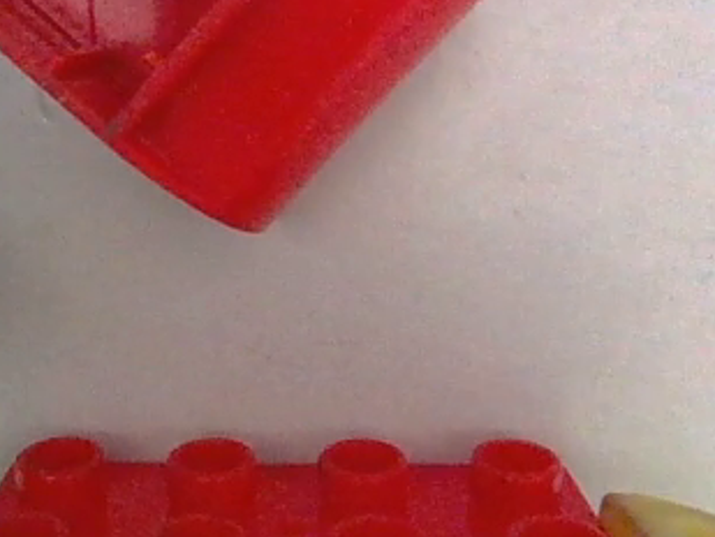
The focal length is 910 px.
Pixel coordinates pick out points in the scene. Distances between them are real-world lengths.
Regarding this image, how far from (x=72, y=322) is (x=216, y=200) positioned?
0.101ft

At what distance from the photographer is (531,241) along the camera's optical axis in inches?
3.94

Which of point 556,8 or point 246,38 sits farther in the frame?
point 556,8

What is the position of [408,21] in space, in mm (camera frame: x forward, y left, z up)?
(75, -4, 20)

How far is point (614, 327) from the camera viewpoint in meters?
0.103

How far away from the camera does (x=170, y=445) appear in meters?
0.103

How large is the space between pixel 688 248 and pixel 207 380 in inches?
2.14

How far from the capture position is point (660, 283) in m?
0.102

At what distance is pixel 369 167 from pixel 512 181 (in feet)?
0.050

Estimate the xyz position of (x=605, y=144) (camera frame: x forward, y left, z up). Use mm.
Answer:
(98, -26, 13)

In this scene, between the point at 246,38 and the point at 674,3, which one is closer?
the point at 246,38

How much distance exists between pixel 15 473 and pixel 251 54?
51 millimetres

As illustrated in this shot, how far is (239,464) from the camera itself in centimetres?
9.4

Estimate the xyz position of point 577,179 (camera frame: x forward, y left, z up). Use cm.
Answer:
(9.8, -2.3, 1.0)

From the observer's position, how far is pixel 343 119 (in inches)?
3.14

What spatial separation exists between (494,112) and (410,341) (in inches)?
1.04

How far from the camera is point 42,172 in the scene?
0.308 feet

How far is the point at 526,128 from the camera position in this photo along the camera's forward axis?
9.7 cm

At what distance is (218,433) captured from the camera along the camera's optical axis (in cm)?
10.3

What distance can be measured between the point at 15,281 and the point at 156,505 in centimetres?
2.9

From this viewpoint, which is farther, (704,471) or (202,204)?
(704,471)
